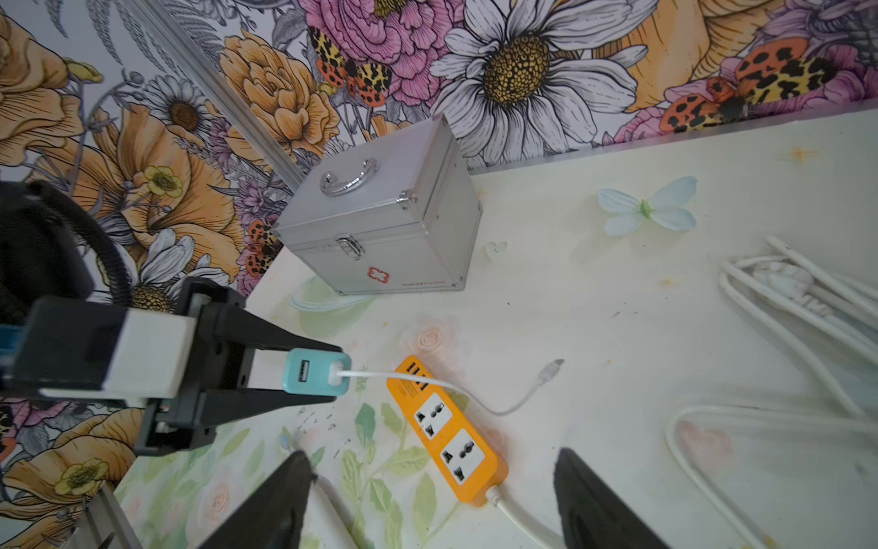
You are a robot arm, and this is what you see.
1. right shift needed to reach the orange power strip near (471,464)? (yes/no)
yes
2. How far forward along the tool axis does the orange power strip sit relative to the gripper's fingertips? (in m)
Roughly 0.124m ahead of the tips.
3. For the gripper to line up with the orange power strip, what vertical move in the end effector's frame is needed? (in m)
The orange power strip is 0.176m down.
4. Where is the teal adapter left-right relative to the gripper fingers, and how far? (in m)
0.081m left to line up with the teal adapter.
